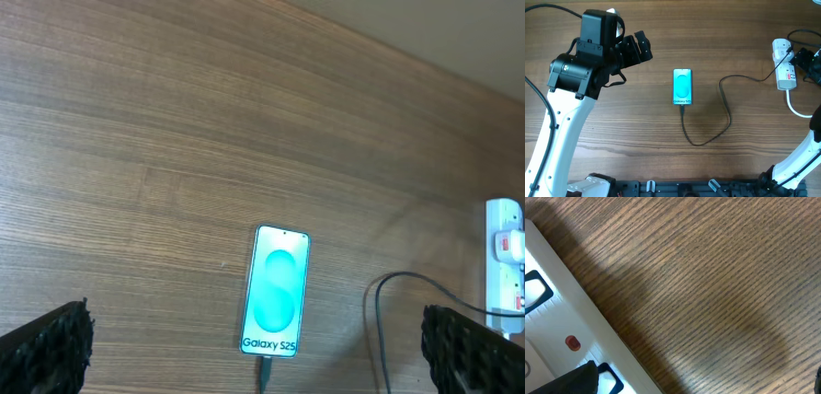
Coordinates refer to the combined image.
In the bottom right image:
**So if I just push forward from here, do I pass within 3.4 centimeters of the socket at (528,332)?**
No

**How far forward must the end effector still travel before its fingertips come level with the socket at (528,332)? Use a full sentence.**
Looking down the gripper's axis, the fingertips are behind the socket at (528,332) by 0.5 inches.

